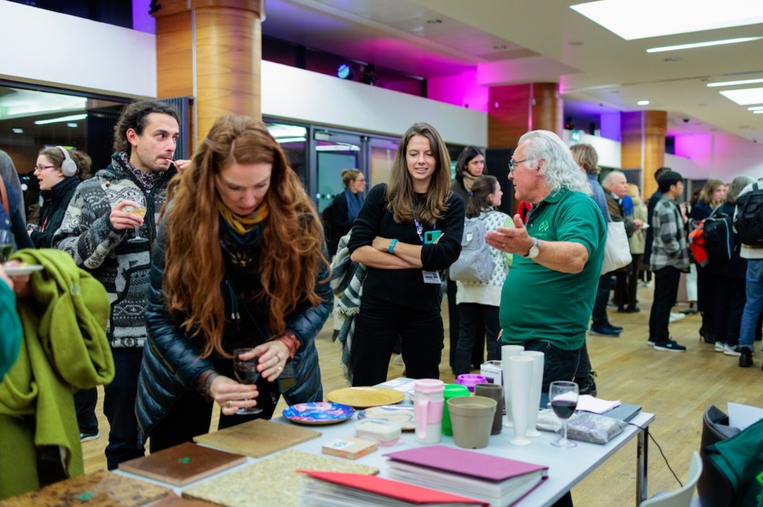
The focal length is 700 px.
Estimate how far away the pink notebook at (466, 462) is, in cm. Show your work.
Edges: (385, 454), (547, 469)
Physical span ≈ 31.4 cm
Span in pixels = √((547 - 385)² + (469 - 454)²) = 163 px
Distance = focal length × physical span / span in pixels = 700 × 31.4 / 163 = 134.8 cm
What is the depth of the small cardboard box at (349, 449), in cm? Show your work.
Edges: (323, 444), (371, 453)
Physical span ≈ 10.7 cm
Span in pixels = √((371 - 323)² + (453 - 444)²) = 49 px
Distance = focal length × physical span / span in pixels = 700 × 10.7 / 49 = 152.9 cm
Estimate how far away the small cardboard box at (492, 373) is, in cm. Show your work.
Edges: (495, 360), (495, 384)
Physical span ≈ 6.7 cm
Span in pixels = 384 - 360 = 24 px
Distance = focal length × physical span / span in pixels = 700 × 6.7 / 24 = 195.4 cm
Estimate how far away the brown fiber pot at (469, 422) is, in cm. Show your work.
Edges: (472, 395), (472, 449)
Physical span ≈ 12.2 cm
Span in pixels = 449 - 395 = 54 px
Distance = focal length × physical span / span in pixels = 700 × 12.2 / 54 = 158.1 cm
